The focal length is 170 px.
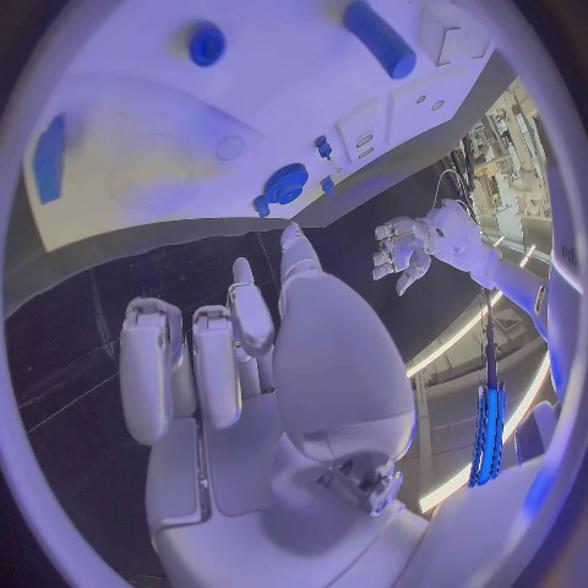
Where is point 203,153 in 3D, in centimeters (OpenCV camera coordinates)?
(-6.3, -8.3, 9.6)

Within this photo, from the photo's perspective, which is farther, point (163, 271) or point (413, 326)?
point (413, 326)

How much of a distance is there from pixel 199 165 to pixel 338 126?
138mm

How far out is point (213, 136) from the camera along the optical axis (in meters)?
0.088

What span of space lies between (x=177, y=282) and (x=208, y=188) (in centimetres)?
60.0

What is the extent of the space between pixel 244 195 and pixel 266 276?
64.7cm

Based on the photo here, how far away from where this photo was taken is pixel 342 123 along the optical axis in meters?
0.128

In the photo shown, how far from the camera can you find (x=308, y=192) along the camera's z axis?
0.913 feet

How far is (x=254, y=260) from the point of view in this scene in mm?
799

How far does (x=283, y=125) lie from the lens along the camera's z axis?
4.33 inches

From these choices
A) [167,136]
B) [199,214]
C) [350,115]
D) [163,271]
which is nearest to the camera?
[167,136]

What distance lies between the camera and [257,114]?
0.259ft

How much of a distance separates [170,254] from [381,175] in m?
0.790

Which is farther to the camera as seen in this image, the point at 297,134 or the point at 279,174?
the point at 279,174

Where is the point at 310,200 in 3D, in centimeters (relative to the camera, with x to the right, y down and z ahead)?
(4.6, -15.6, 32.0)

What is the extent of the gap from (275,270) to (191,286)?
404 millimetres

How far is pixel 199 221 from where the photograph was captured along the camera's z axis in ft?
0.583

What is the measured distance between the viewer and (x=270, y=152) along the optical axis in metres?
0.136

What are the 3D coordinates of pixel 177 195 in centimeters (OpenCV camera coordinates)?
(-9.9, -7.0, 11.7)

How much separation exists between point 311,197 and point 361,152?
0.134 m

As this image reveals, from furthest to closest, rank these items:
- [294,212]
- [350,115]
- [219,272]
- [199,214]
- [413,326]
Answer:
[413,326]
[219,272]
[294,212]
[199,214]
[350,115]

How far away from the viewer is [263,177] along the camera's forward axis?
0.555 feet

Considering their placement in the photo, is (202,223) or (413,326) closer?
(202,223)
